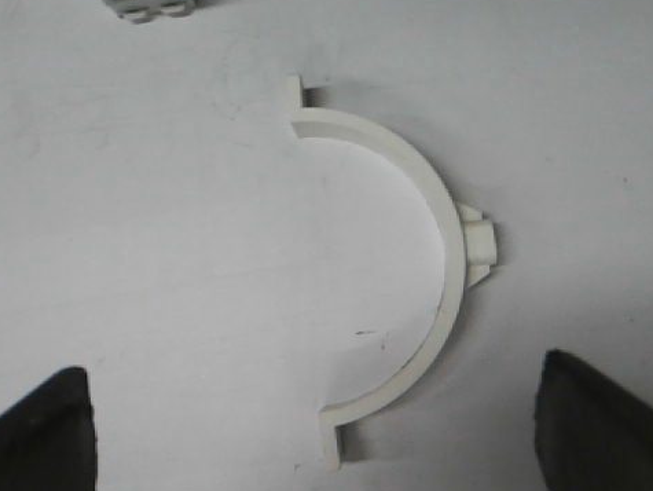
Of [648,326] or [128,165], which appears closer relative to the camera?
[648,326]

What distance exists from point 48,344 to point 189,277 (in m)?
0.065

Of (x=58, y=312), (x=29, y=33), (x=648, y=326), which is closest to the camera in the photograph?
(x=648, y=326)

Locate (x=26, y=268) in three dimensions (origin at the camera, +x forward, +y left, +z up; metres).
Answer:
(0.288, 0.128, -0.010)

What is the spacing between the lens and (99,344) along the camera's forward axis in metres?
0.280

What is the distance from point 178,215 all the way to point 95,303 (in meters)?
0.050

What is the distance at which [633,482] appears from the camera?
0.288ft

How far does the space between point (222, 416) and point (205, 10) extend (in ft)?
0.574

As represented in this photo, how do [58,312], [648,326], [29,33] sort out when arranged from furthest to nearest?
[29,33], [58,312], [648,326]

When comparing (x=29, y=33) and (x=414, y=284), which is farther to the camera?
(x=29, y=33)

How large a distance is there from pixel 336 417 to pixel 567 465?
160mm

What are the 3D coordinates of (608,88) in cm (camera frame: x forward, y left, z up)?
(27.6, -11.3, 6.3)

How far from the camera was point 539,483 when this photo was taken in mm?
257

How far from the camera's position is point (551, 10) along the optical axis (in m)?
0.283

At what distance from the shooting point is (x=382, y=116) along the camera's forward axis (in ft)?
0.930

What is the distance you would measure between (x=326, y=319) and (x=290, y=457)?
0.055 metres

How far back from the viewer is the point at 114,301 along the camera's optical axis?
0.925 feet

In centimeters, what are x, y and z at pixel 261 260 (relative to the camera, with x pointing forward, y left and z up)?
(27.9, 2.7, -0.6)

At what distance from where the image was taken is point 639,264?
0.264 meters

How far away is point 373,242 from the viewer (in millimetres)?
276

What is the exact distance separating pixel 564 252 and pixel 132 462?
190mm

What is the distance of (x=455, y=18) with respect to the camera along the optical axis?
28.7cm
